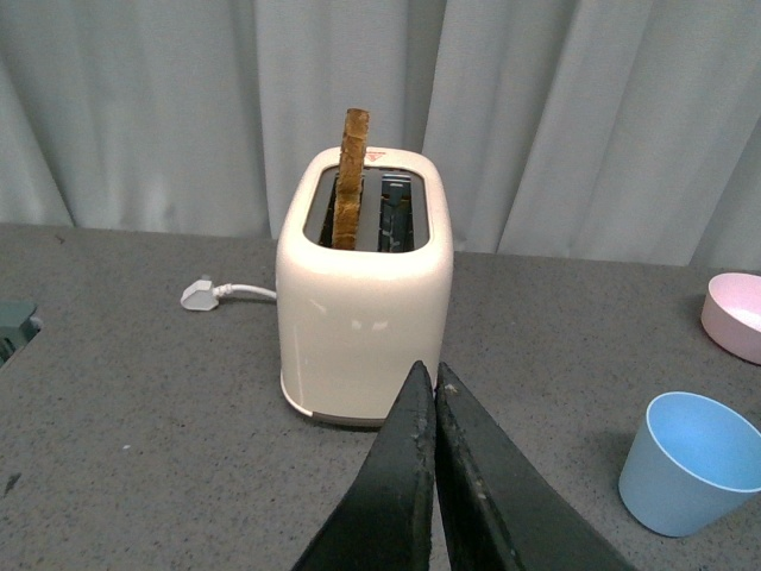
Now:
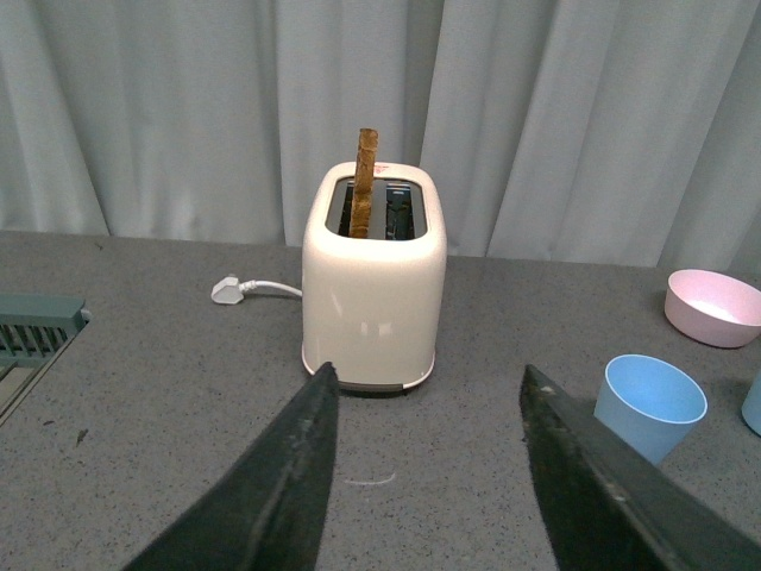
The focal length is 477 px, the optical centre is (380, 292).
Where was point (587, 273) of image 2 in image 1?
[611, 273]
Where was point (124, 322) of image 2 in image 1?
[79, 333]
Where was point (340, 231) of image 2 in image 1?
[322, 238]
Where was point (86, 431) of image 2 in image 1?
[18, 475]
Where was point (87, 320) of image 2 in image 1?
[38, 329]
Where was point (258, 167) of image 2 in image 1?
[238, 150]
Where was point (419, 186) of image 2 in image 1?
[421, 177]
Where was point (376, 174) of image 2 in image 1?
[370, 163]
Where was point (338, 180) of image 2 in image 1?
[324, 170]
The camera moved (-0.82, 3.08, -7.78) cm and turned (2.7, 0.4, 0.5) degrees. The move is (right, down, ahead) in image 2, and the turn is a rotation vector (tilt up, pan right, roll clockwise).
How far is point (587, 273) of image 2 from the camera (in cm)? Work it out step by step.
Match in image 1: (611, 273)
Lens distortion: small
Without the rotation = (611, 273) rotated by (-2.7, -0.4, -0.5) degrees = (607, 294)
Parallax in y = 294 - 273 = 21 px
Pixels from centre = 294 - 292 = 2 px
Depth = (focal length * move down - pixels from centre * move ahead) / parallax = (477 * 3.08 - 2 * (-7.78)) / 21 = (1469.16 - (-15.56)) / 21 = 1484.72 / 21 = 70.7 cm
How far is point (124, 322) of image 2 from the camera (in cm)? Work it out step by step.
Match in image 1: (79, 333)
Lens distortion: small
Without the rotation = (79, 333) rotated by (-2.7, -0.4, -0.5) degrees = (73, 359)
Parallax in x = 73 - 124 = -51 px
Pixels from centre = 73 - 380 = -307 px
Depth = (focal length * move right - pixels from centre * move ahead) / parallax = (477 * (-0.82) - (-307) * (-7.78)) / (-51) = (-391.14 - 2388.46) / (-51) = -2779.6 / (-51) = 54.5 cm
